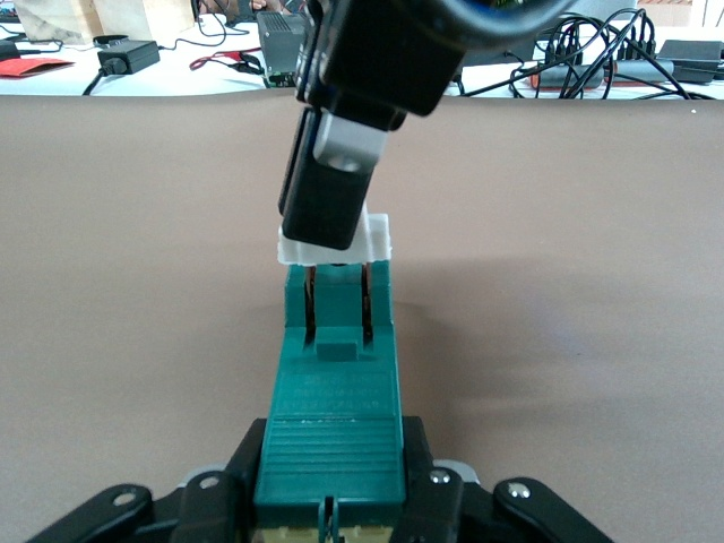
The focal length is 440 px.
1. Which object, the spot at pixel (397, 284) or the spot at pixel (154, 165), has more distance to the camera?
spot at pixel (154, 165)
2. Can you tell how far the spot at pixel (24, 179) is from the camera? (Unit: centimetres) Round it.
35
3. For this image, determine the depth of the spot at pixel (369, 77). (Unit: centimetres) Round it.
11
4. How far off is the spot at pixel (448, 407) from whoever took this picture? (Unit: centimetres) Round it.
18
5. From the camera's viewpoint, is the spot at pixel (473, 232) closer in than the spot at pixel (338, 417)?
no
